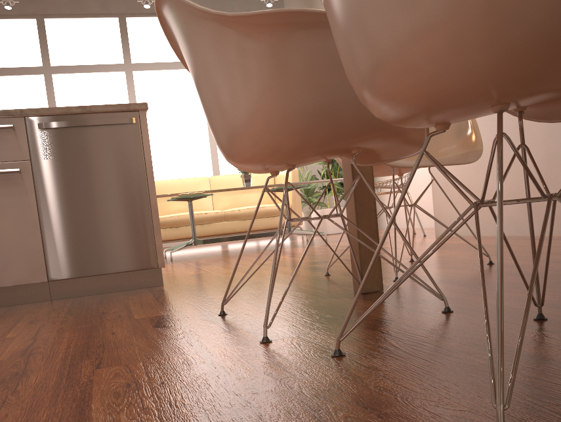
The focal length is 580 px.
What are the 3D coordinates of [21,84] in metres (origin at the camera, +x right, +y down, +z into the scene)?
(-3.29, -1.59, 7.47)

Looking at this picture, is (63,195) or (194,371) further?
(63,195)

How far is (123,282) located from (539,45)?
7.87 feet

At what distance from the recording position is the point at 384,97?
3.01ft

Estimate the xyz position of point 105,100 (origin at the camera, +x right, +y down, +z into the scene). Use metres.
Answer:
(-2.31, -1.45, 7.77)

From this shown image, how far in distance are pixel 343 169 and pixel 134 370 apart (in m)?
1.07

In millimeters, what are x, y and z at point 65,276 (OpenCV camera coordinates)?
(-1026, 310, 2723)

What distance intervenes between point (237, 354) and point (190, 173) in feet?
22.9

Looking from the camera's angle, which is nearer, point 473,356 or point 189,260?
point 473,356

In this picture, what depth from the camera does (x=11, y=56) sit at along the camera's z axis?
293 inches

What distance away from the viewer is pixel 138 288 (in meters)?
2.84

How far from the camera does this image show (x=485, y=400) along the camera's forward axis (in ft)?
2.60

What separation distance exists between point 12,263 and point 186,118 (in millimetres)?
5618

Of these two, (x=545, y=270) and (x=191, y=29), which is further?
(x=191, y=29)

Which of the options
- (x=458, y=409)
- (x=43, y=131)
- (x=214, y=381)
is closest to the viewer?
(x=458, y=409)

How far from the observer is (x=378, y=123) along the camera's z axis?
1.45 metres

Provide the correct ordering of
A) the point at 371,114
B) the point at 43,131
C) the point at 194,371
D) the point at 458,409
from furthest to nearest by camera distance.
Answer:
the point at 43,131 > the point at 371,114 > the point at 194,371 > the point at 458,409

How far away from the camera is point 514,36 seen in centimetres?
75

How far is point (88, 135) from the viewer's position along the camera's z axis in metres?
2.78

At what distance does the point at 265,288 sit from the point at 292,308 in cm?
59

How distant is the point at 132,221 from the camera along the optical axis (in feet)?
9.26

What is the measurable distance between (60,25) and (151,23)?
1152mm

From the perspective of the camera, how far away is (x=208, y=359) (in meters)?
1.19
